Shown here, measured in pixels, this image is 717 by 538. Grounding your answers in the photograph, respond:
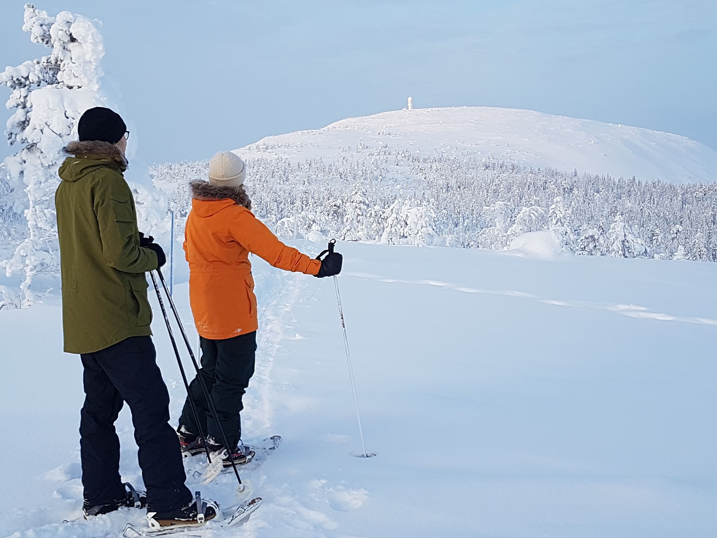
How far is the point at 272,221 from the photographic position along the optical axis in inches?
2746

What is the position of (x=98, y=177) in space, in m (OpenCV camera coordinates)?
(-1.17, -0.41, 3.07)

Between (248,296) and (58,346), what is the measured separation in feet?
14.4

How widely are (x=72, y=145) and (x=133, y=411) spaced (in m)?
1.27

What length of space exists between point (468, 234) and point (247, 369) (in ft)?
231

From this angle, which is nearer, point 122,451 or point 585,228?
point 122,451

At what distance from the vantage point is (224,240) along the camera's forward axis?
396 centimetres

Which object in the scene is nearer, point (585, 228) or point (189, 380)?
point (189, 380)

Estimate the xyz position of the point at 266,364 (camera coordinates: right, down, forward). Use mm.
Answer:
(-935, 965, 7103)

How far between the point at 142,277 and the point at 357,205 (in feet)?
212

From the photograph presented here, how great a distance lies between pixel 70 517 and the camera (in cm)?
347

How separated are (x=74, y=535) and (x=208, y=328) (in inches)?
51.3

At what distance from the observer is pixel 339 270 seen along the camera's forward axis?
387 centimetres

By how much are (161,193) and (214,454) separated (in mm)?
11327

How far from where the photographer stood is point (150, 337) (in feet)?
11.4

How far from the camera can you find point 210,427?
14.1 ft

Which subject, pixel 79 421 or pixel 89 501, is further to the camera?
pixel 79 421

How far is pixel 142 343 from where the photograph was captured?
3.33 metres

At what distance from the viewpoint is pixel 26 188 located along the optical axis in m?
12.5

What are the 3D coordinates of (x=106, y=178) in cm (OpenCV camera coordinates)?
(-113, -40, 307)

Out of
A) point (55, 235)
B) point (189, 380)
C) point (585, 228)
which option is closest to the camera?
point (189, 380)

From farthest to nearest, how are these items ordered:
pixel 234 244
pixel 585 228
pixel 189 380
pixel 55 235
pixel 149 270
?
pixel 585 228 → pixel 55 235 → pixel 189 380 → pixel 234 244 → pixel 149 270

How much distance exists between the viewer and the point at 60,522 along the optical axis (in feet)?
11.1
